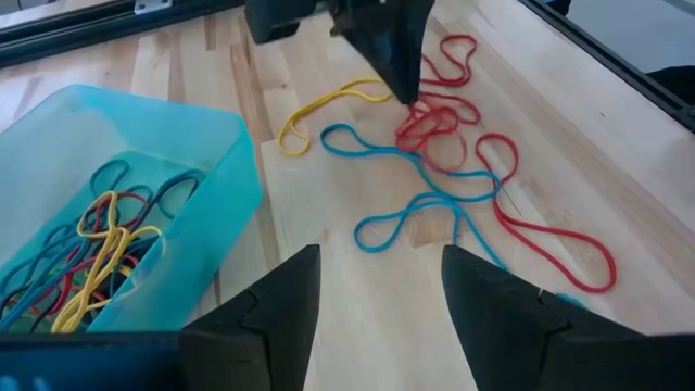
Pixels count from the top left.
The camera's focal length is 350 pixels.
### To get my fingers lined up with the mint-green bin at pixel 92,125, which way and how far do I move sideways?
left: 23.5 cm

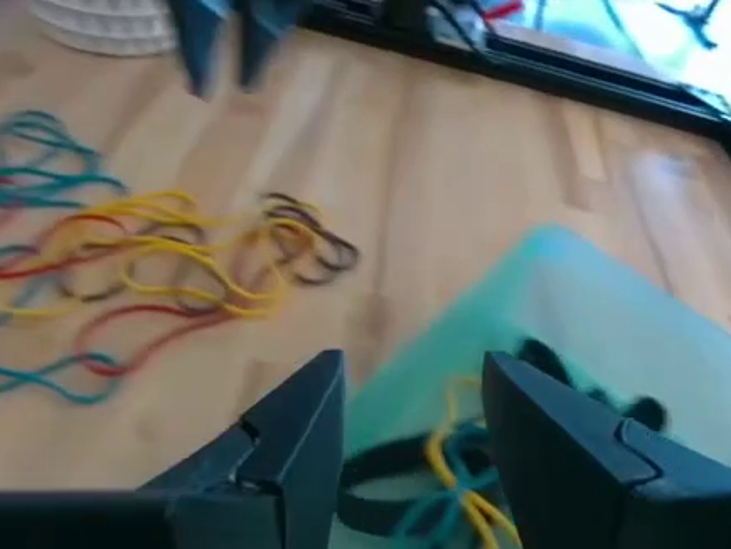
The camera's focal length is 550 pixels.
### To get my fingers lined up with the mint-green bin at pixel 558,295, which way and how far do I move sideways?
right: 10.9 cm

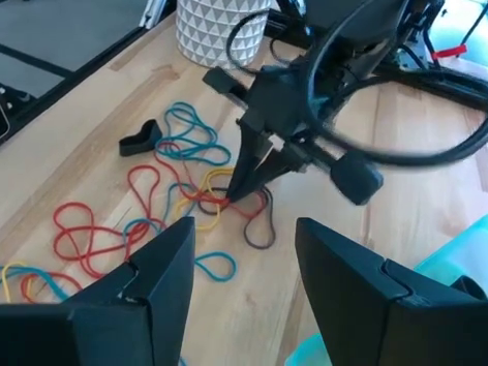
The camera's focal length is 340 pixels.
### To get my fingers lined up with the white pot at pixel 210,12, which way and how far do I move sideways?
left: 2.6 cm

